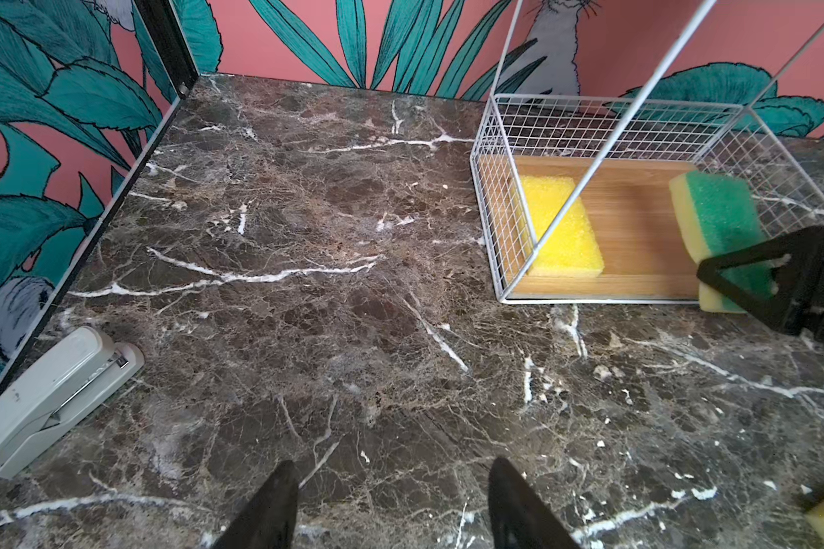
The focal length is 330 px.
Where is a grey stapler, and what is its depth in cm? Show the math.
Location: (48, 401)
Opposite edges: (21, 374), (69, 430)
Size in the image = √((69 - 21)² + (430 - 374)²) = 74 px
Physical size ≈ 5.0 cm
Distance = focal length × physical size / size in the image = 330 × 5.0 / 74 = 22.3 cm
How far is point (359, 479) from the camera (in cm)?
24.8
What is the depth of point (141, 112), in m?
0.458
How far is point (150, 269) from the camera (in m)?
0.324
